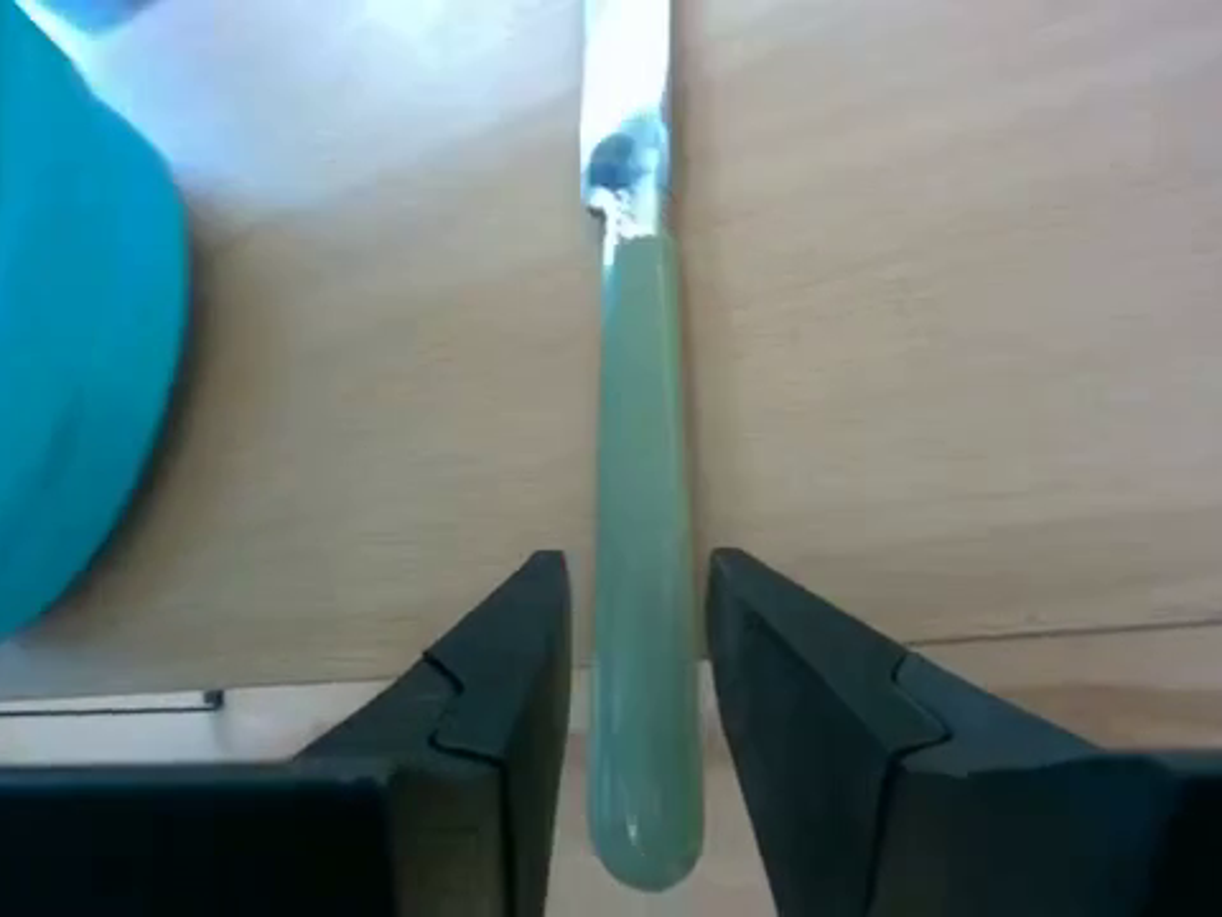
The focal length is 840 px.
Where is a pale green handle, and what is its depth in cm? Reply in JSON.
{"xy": [645, 678], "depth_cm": 11.6}
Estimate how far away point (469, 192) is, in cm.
16.5
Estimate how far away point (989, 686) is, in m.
0.11
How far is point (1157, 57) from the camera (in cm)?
11.1
